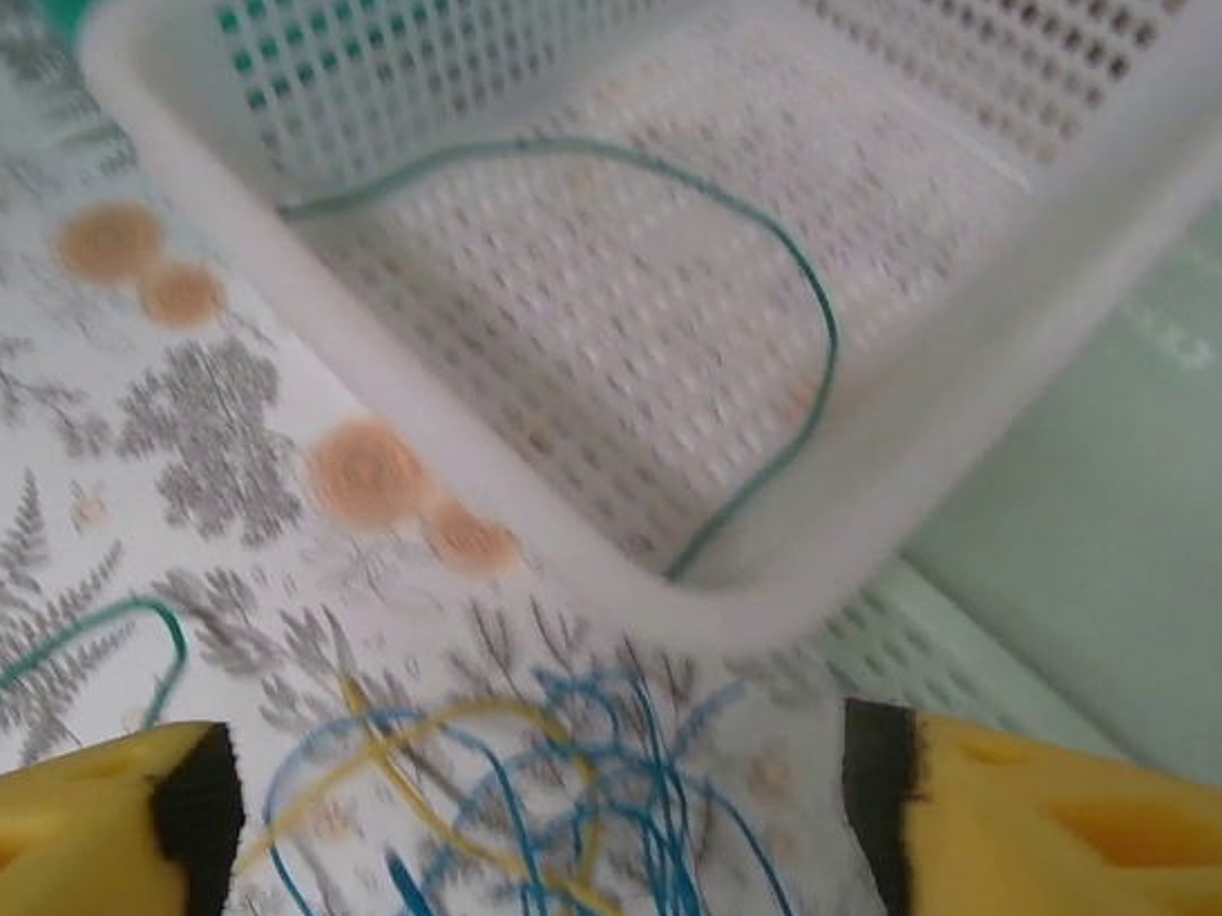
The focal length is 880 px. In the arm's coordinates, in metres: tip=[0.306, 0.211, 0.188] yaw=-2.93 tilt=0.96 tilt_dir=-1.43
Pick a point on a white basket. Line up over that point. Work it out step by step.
White basket: at (972, 90)
Going straight down, the gripper lands at: (479, 860)
Error right in the image ≈ 0.212 m
Error up in the image ≈ 0.303 m
Image right, in the arm's axes = (cos(yaw), sin(yaw)) = (cos(-2.93), sin(-2.93)) = (-0.978, -0.210)
Image up, in the arm's axes = (-sin(yaw), cos(yaw)) = (0.210, -0.978)
Move = error right × image right + error up × image up = 0.212 × (-0.978, -0.210) + 0.303 × (0.210, -0.978) = (-0.144, -0.341) m
Goal = tip + move = (0.306, 0.211) + (-0.144, -0.341) = (0.162, -0.130) m
Distance to move = √((-0.144)² + (-0.341)²) = 0.370 m
Lined up already (within 0.02 m)? 0.370 ≥ 0.02, so no
